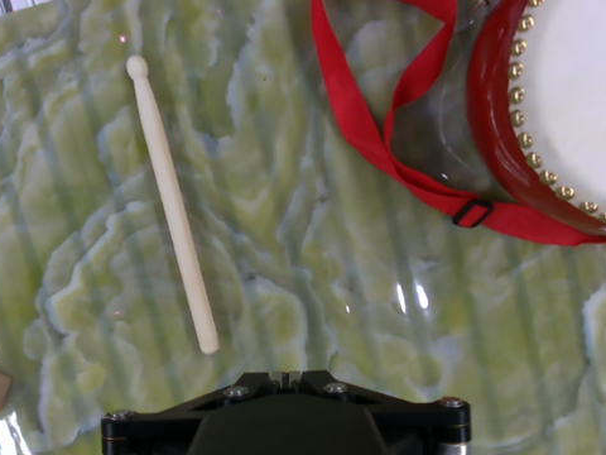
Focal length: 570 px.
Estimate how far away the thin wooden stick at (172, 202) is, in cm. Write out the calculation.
Actual size ≈ 22.8 cm
Edge pixels: (134, 55), (212, 351)
Apparent size = sqrt((212 - 134)^2 + (351 - 55)^2) = 306 px
Depth = focal length * actual size / apparent size = 570 * 22.8 / 306 = 42.5 cm
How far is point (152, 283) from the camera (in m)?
0.45
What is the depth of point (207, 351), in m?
0.45
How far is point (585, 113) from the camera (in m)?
0.31
